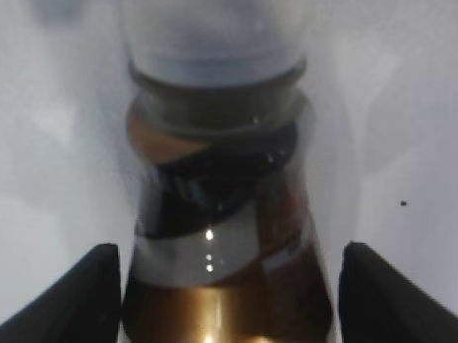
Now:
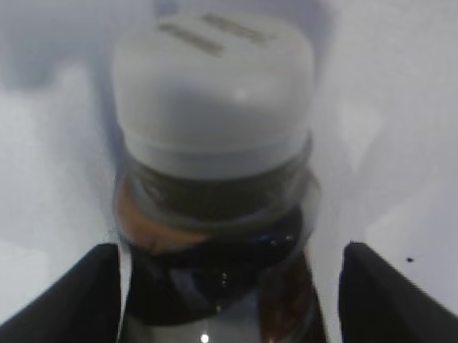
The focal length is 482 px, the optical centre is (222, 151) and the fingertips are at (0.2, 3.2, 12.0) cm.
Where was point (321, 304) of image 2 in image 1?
[319, 238]
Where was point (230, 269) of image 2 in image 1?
[230, 177]
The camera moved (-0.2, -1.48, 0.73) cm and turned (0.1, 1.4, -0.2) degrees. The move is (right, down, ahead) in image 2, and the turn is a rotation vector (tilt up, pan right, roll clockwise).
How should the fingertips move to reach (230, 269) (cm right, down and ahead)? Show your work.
Same point in image 1: (230, 177)
Lens distortion: small
Without the rotation = (230, 177) rotated by (-0.1, -1.4, 0.2) degrees = (218, 178)
Parallax in y = 178 − 269 = -91 px
Pixels from centre = 178 − 151 = 27 px
Depth = (focal length × move down − pixels from centre × move ahead) ÷ parallax = (482 × (-1.48) − 27 × 0.73) ÷ (-91) = (-713.36 − 19.71) ÷ (-91) = -733.07 ÷ (-91) = 8.1 cm
Right of the camera = (x − centre x) × depth ÷ focal length = (230 − 222) × 8.1 ÷ 482 = 0.1 cm
Down from the camera = (y − centre y) × depth ÷ focal length = (269 − 151) × 8.1 ÷ 482 = 2.0 cm
Offset = (right, down, depth) − fingertips = (0.1, 2.0, 8.1) − (0.2, 3.2, 12.0) = (-0.1, -1.2, -3.9) cm
Would the fingertips close on that exact spot? no
